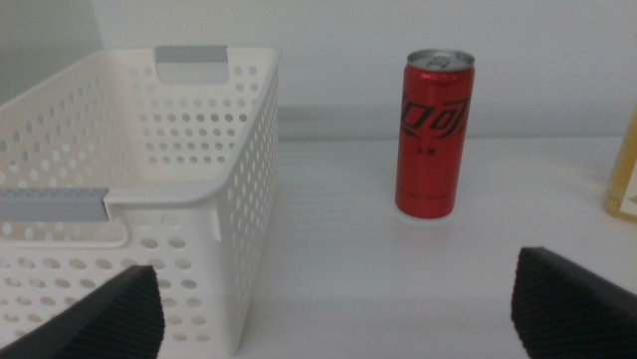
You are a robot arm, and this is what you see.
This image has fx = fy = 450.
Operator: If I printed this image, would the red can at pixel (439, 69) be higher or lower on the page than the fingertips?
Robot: higher
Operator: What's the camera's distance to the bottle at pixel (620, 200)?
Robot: 410 millimeters
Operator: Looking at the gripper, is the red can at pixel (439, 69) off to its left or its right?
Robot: right
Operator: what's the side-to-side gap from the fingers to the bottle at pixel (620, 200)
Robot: right 270 millimeters
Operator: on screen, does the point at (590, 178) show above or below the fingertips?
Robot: above
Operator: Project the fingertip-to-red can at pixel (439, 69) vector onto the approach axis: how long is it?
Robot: 255 millimeters
